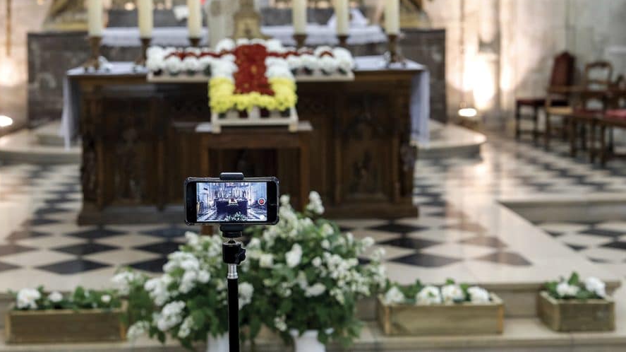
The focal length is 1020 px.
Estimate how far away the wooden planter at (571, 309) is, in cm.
475.0
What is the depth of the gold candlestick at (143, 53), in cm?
698.0
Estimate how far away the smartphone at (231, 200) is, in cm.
244.5
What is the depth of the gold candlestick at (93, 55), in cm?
677.7
